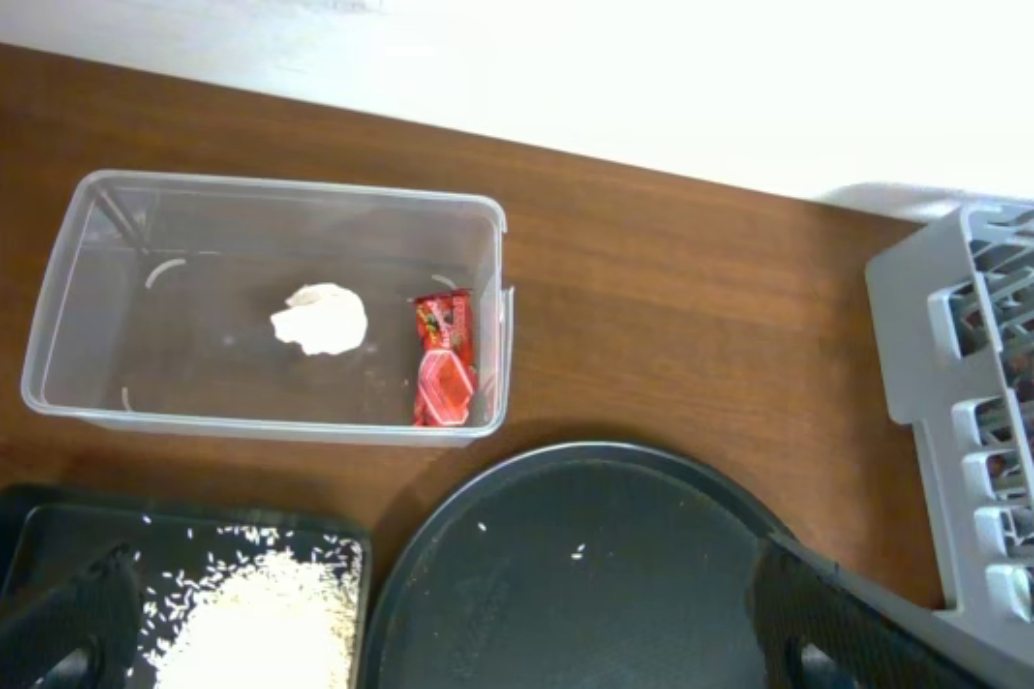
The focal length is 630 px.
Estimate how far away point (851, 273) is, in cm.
59.9
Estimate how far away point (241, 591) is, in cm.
45.2
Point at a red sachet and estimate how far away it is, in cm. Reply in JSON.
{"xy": [444, 310], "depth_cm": 51.9}
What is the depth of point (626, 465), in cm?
50.8
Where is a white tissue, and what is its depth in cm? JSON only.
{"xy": [320, 322], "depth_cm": 49.2}
